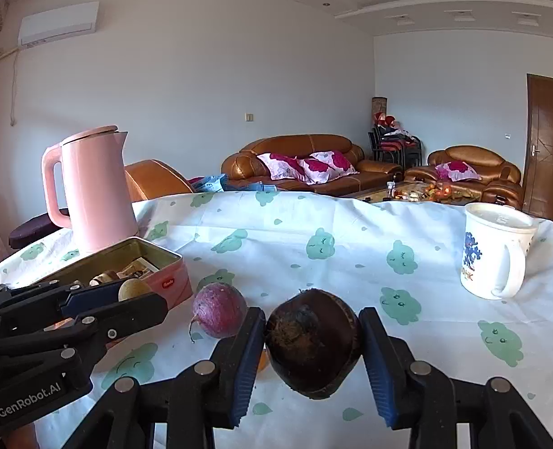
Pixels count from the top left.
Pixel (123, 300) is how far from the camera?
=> 12.8 cm
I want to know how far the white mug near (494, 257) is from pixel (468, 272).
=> 4.5 cm
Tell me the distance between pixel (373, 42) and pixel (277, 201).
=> 502.4 cm
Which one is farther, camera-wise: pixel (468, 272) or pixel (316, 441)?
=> pixel (468, 272)
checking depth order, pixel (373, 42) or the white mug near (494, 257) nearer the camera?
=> the white mug near (494, 257)
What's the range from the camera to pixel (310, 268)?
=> 35.7 cm
